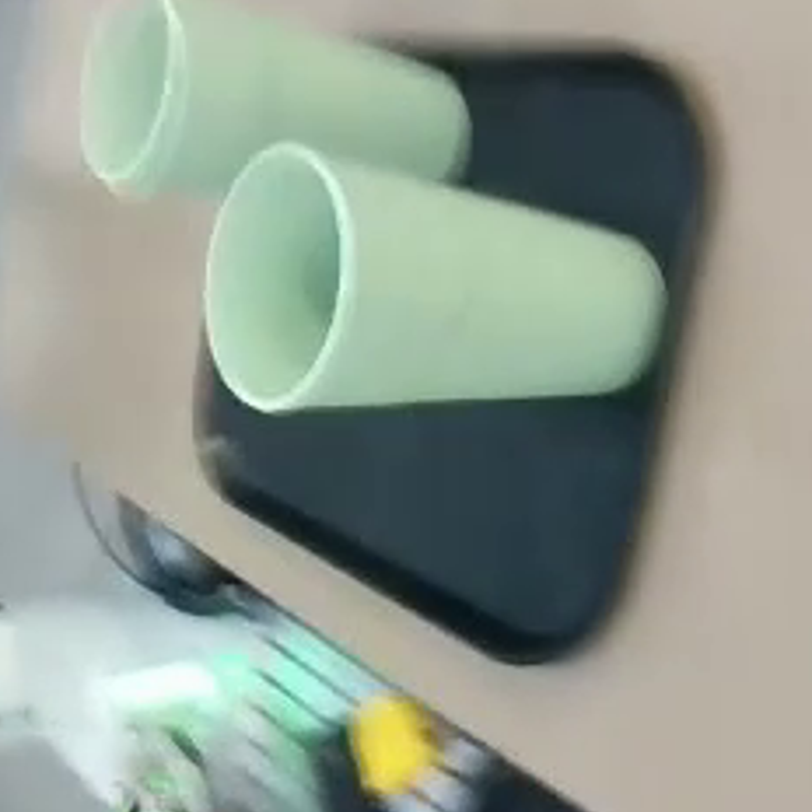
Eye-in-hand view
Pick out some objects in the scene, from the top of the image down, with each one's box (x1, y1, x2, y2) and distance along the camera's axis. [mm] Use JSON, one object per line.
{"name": "black tray", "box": [196, 46, 707, 665], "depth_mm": 560}
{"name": "light green cup", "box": [203, 147, 665, 413], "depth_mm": 465}
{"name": "yellow tool", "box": [350, 693, 441, 794], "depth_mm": 825}

